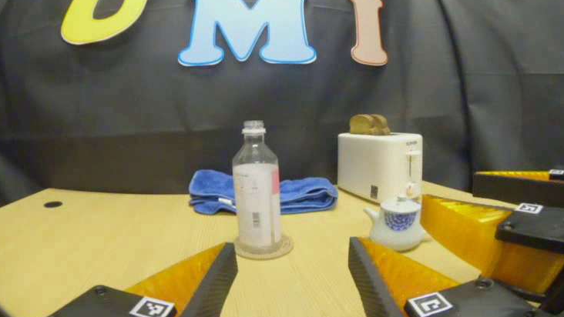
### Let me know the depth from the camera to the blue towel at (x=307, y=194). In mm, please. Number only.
531

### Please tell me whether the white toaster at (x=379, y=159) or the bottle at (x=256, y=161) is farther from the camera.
white toaster

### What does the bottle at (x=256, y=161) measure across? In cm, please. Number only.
6.0

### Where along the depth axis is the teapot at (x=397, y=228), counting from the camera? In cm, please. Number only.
30.6

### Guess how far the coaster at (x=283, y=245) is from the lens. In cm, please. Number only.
35.7

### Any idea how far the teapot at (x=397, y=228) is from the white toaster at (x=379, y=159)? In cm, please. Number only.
23.8

